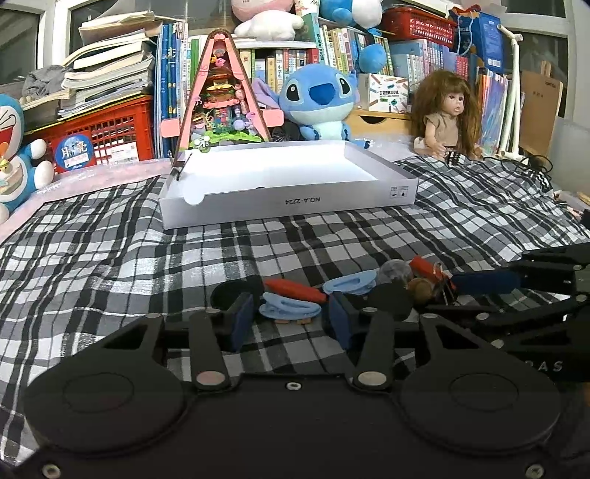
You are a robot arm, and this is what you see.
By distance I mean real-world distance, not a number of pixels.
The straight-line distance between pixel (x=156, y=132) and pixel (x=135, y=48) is 19.0 cm.
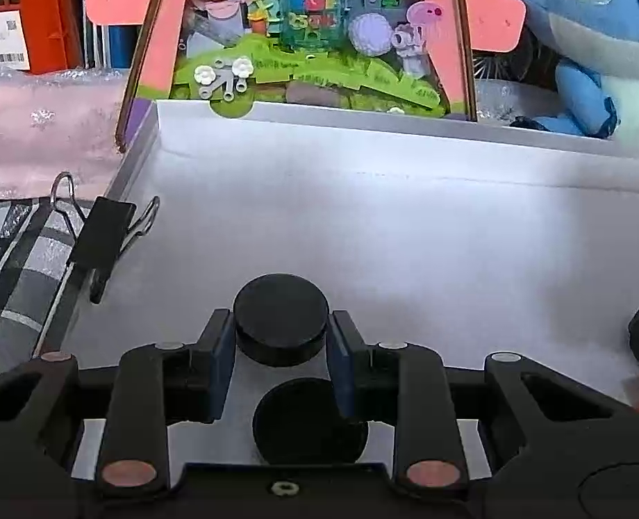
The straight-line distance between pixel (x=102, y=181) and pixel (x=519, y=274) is 19.0 cm.
